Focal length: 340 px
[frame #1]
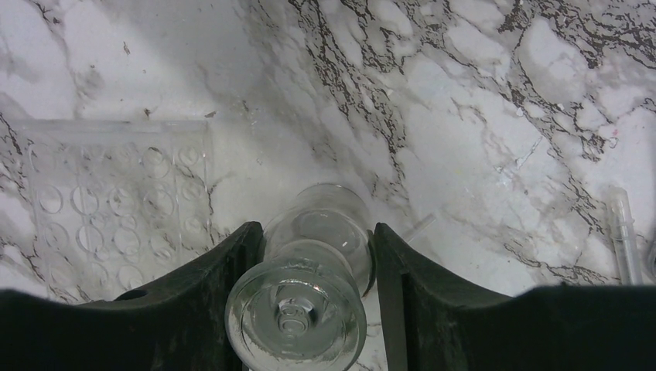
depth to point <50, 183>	193mm
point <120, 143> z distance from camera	182mm
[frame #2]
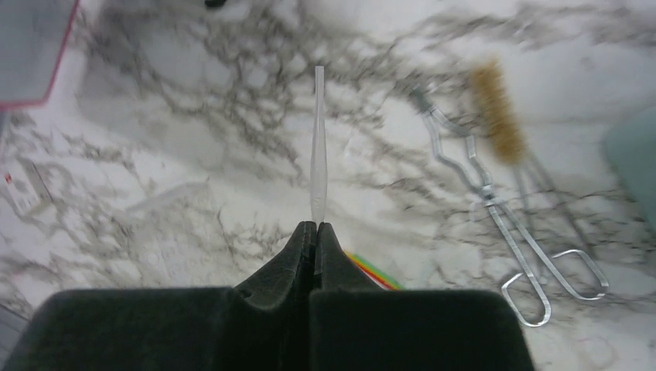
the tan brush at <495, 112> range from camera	285mm
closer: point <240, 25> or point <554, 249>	Point <554, 249>
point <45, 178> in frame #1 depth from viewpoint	193mm
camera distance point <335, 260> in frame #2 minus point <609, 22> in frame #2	-181mm
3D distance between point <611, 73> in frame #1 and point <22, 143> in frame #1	305mm
